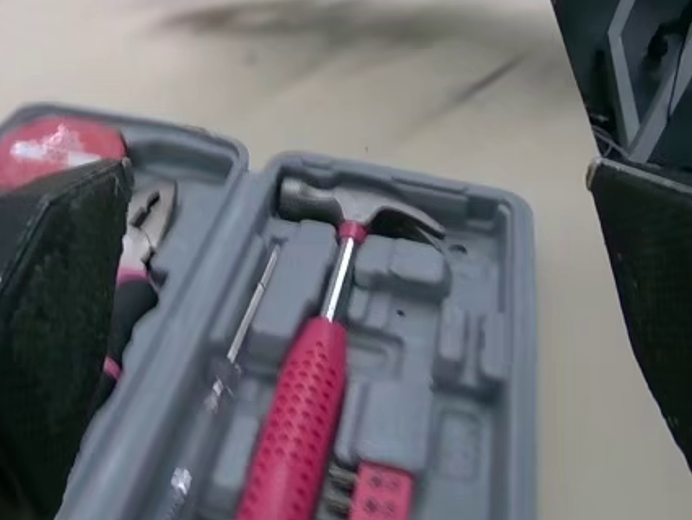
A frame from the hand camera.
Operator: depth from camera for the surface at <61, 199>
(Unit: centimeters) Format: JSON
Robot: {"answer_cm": 7.3}
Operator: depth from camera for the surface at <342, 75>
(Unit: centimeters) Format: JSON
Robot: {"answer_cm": 38.0}
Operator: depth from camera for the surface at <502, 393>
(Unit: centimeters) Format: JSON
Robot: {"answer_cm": 21.9}
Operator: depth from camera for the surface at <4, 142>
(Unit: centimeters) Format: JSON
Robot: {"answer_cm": 27.0}
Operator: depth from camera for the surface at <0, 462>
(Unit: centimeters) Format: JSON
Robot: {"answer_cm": 6.1}
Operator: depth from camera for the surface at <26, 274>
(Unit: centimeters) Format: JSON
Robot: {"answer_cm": 6.3}
